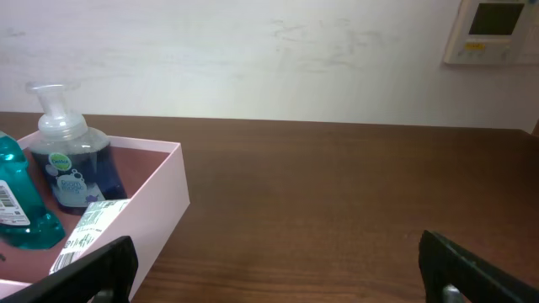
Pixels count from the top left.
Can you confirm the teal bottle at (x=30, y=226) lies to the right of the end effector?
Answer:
No.
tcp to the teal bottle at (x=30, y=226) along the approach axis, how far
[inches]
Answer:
About 5.9 inches.
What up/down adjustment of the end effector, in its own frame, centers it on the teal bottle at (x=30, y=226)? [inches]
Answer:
Down: 4.6 inches.
